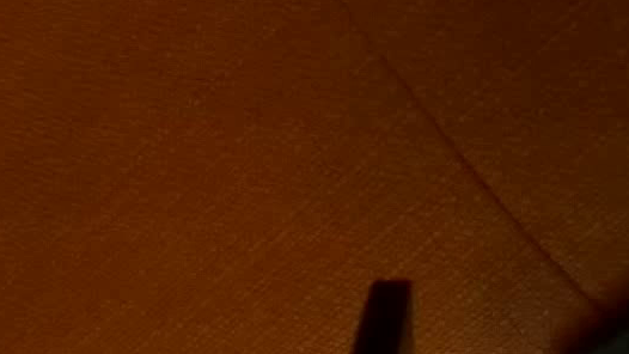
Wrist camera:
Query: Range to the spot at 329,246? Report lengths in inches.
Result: Roughly 10.8 inches.
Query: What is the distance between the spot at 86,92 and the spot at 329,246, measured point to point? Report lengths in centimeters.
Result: Roughly 10.9 centimeters.
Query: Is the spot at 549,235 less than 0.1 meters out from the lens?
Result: No.
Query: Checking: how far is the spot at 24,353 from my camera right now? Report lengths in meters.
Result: Roughly 0.328 meters.
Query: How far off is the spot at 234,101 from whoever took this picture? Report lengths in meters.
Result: Roughly 0.289 meters.
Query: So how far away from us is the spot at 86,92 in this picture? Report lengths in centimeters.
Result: Roughly 32.6 centimeters.
